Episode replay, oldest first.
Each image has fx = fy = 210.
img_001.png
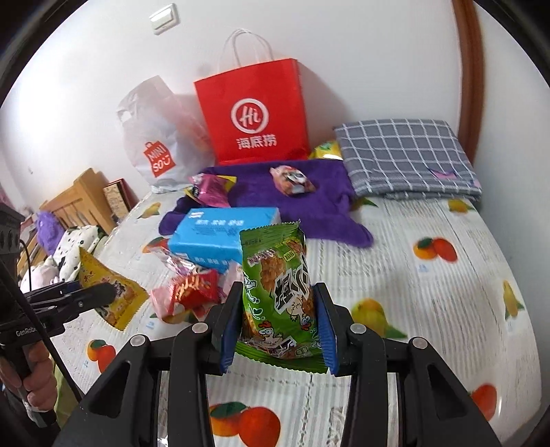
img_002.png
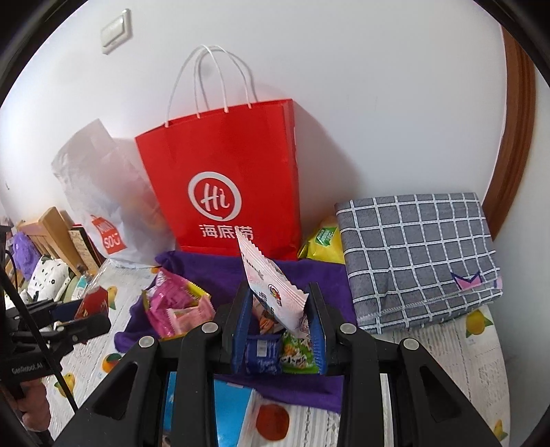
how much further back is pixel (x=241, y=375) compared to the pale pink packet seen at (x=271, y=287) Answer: 4.6 inches
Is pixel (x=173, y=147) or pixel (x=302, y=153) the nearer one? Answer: pixel (x=173, y=147)
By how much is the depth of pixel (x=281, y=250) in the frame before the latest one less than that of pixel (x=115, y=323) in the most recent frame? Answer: 7.5 inches
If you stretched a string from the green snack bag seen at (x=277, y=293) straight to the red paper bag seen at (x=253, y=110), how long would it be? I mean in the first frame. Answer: 16.8 inches
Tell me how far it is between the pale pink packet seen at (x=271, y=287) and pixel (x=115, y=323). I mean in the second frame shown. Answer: 15.3 inches
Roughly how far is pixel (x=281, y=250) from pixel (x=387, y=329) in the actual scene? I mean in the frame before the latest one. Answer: 7.2 inches
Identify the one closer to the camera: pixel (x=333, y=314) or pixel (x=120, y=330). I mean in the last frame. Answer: pixel (x=333, y=314)
